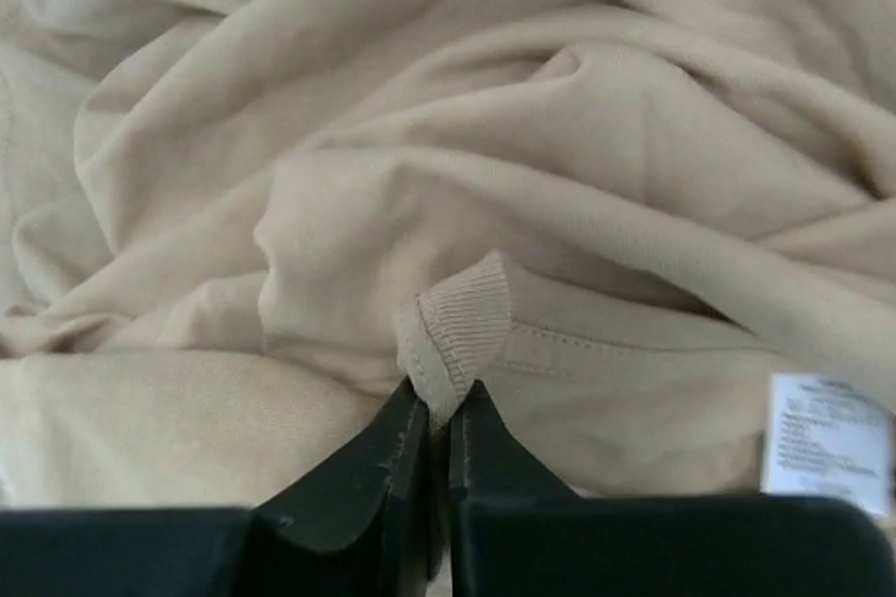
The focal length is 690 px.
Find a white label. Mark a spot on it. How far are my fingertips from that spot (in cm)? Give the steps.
Where the fingertips would meet: pixel (445, 389), depth: about 14.9 cm
White label: pixel (829, 440), depth: about 17.2 cm
Ahead = object depth - fingertip depth = 17.2 - 14.9 = 2.3 cm
Right of the fingertips: about 9.5 cm
Down from the fingertips: about 1.6 cm
Straight-line distance = sqrt(ahead^2 + right^2 + down^2) = sqrt(2.3^2 + 9.5^2 + 1.6^2) = 9.9 cm
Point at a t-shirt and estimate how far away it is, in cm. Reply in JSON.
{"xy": [612, 143], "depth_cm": 14.6}
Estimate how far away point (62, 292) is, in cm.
19.9
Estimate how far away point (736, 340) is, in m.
0.162
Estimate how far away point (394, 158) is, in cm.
14.6
